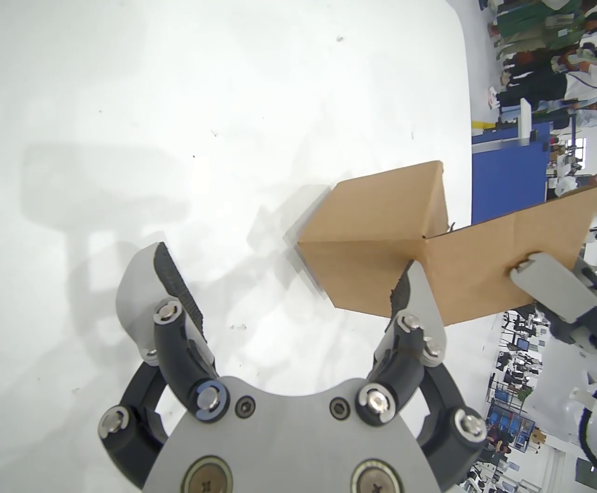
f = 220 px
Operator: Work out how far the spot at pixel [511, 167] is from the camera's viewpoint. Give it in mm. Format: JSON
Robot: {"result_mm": 800}
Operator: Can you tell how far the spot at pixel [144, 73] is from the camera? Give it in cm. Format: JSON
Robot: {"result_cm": 10.8}
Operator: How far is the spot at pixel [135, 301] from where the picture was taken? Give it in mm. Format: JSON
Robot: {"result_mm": 78}
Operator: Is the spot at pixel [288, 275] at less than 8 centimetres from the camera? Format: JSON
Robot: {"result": false}
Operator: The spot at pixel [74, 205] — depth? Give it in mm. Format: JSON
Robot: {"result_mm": 97}
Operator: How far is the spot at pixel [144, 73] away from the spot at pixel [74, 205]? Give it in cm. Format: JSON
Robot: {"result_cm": 7.6}
